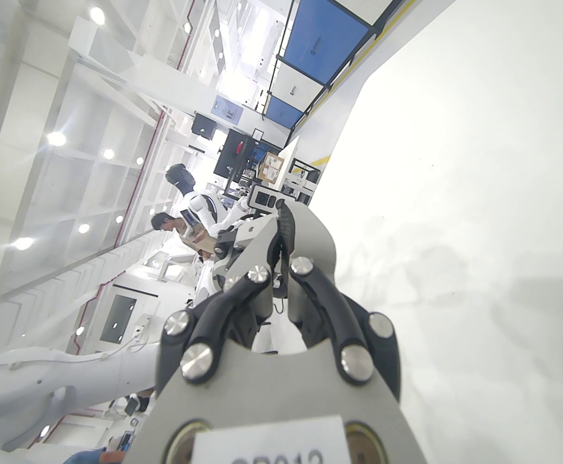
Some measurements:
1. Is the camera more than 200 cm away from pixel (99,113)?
yep
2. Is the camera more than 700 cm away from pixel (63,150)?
nope
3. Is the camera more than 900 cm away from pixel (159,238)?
nope
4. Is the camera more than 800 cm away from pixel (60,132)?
nope
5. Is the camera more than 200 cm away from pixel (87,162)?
yep
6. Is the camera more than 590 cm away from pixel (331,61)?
nope
